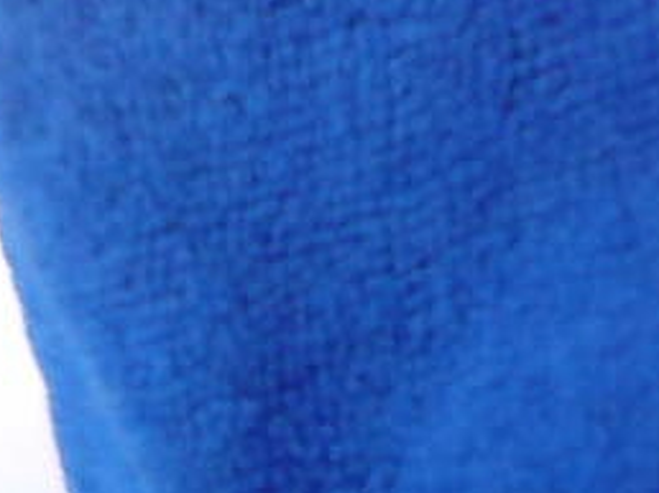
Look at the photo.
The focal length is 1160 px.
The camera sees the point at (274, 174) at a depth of 13.4 cm.
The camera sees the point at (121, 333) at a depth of 13.7 cm.
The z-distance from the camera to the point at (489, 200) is 12.8 cm.
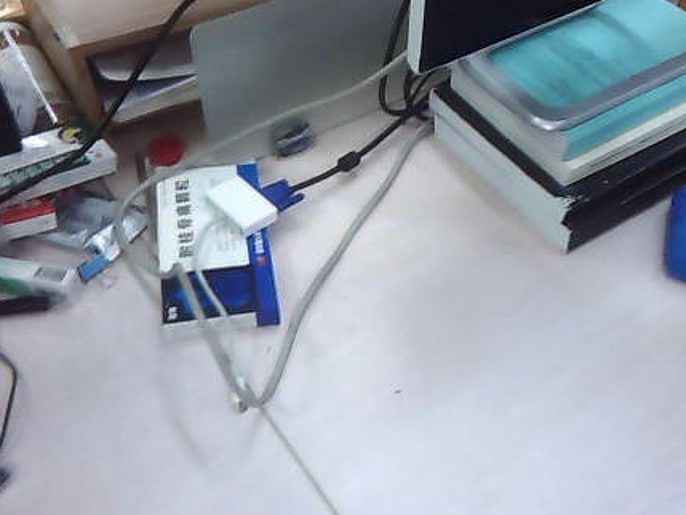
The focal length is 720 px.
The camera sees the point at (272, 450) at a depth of 55.7 cm.
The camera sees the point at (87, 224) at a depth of 70.3 cm.
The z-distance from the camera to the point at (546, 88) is 69.4 cm.
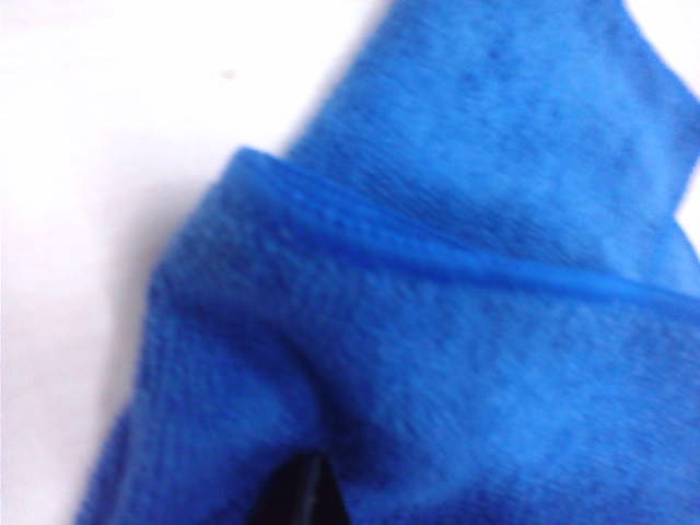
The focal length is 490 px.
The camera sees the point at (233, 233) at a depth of 9.2 cm.
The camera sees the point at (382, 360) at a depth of 10.3 cm.
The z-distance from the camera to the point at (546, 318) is 12.9 cm.
